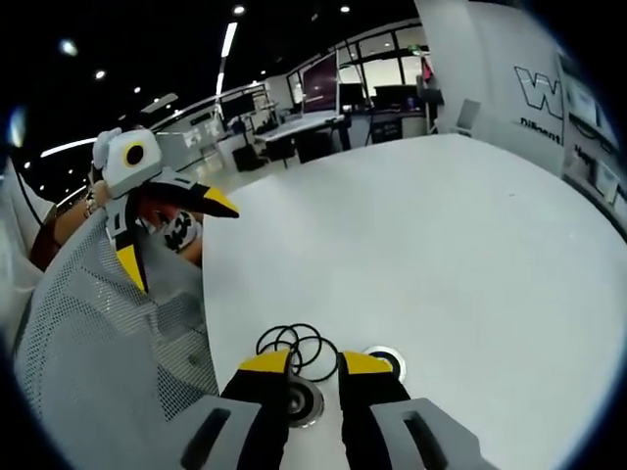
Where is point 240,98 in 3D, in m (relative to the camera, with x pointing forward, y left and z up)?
(2.578, 1.243, 2.482)

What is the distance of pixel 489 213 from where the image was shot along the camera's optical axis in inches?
10.19

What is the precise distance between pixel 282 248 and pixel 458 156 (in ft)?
2.02

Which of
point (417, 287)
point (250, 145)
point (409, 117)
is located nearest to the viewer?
point (417, 287)

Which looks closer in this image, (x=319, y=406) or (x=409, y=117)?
(x=319, y=406)

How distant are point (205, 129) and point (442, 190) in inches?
205.53

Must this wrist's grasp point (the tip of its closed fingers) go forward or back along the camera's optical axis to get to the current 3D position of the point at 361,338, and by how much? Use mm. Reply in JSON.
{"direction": "forward", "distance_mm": 41}

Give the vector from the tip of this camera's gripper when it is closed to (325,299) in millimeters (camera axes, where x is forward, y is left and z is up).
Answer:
(81, -6, 11)

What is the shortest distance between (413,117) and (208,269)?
7.969 ft

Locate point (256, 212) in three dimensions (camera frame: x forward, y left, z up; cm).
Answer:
(38.5, 11.6, 7.0)

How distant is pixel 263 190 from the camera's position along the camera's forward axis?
47.5 cm

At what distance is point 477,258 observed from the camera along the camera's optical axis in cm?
20.0

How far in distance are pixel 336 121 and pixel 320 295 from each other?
558 mm

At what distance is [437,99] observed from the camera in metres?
1.50

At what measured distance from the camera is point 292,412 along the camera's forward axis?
110 millimetres

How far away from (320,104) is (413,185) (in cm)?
49.5

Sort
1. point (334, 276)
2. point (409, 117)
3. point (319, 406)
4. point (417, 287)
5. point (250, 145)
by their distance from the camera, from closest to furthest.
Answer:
point (319, 406) → point (417, 287) → point (334, 276) → point (409, 117) → point (250, 145)

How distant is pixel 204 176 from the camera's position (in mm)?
3891

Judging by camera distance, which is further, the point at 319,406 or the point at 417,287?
the point at 417,287

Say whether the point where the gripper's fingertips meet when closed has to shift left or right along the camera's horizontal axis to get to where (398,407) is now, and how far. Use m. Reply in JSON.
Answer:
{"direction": "right", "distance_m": 0.025}

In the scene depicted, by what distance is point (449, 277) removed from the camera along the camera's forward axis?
192mm

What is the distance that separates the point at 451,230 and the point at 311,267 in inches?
7.97

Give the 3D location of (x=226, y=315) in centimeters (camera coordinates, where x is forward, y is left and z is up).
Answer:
(21.0, 10.1, -7.5)

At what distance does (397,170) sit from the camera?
434 mm

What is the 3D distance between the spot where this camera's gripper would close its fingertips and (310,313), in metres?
0.07

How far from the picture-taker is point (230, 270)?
0.879 feet

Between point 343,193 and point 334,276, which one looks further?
point 343,193
